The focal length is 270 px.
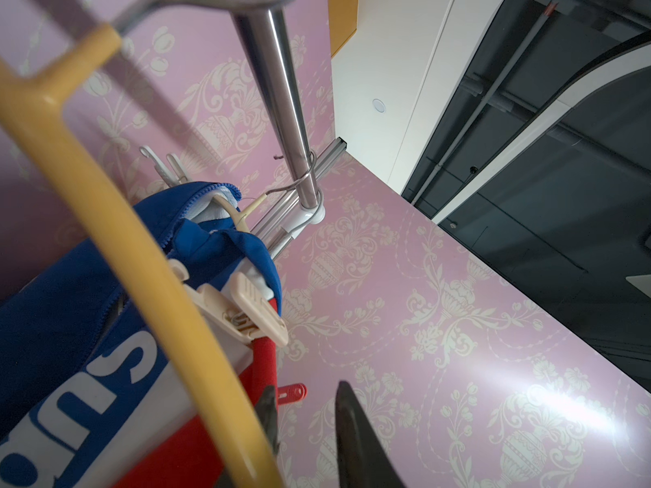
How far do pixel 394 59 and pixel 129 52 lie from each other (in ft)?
6.75

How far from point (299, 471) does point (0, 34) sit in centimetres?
79.0

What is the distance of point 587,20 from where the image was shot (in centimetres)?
139.2

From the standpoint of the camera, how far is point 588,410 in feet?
2.06

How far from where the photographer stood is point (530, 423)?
2.065ft

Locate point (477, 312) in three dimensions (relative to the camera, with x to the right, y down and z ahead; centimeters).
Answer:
(35.9, 15.3, 67.9)

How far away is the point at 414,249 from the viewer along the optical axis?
716 mm

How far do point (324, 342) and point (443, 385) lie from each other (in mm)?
284

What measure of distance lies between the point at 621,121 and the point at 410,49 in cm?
175.4

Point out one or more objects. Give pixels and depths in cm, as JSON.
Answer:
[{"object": "pale beige clothespin", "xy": [250, 312], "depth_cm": 12.0}]

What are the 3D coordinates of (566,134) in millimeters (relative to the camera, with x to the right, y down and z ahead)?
(1467, -631, 1770)

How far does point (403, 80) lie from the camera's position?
1999 mm

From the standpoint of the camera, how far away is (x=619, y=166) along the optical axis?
174.6 centimetres

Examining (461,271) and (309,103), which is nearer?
(309,103)

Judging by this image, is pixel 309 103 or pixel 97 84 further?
pixel 309 103

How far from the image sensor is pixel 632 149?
230.5cm

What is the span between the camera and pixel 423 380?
655 millimetres
